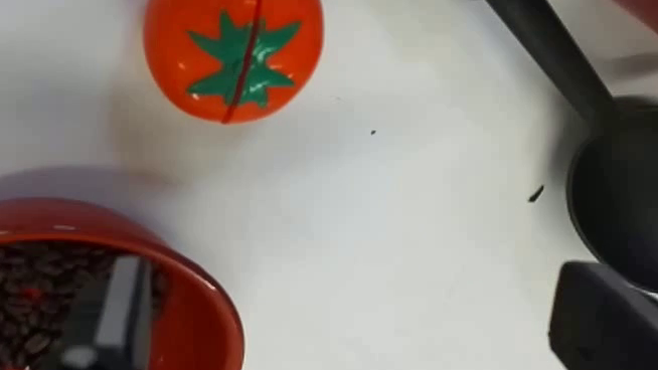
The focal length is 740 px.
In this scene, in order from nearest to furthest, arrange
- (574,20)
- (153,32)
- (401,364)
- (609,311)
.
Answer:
1. (609,311)
2. (153,32)
3. (574,20)
4. (401,364)

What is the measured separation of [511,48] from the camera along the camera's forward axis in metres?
0.312

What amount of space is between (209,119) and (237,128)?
54 millimetres

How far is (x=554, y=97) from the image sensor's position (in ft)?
1.102

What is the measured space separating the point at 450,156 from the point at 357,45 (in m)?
0.079

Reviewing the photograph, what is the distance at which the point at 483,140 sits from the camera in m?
0.340

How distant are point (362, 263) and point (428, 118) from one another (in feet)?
0.281

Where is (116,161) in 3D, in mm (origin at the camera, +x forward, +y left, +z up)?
(286, 85, 10)

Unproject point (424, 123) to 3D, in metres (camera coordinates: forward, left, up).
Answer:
(0.322, -0.039, 0.026)

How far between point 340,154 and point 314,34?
0.092 meters

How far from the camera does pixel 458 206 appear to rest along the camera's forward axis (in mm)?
362

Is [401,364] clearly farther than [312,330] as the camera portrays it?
Yes

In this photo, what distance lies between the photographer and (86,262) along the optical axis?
0.298m

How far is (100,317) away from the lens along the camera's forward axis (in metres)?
0.125

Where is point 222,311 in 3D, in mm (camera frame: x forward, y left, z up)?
(282, 41, -49)

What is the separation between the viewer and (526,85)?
327 mm

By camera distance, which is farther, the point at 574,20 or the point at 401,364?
the point at 401,364

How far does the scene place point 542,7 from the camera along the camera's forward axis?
0.268m

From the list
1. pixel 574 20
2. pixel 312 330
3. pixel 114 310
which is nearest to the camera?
pixel 114 310

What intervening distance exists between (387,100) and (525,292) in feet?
0.555

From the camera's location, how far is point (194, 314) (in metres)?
0.309

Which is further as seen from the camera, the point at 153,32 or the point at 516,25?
the point at 516,25

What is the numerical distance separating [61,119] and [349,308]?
187 mm
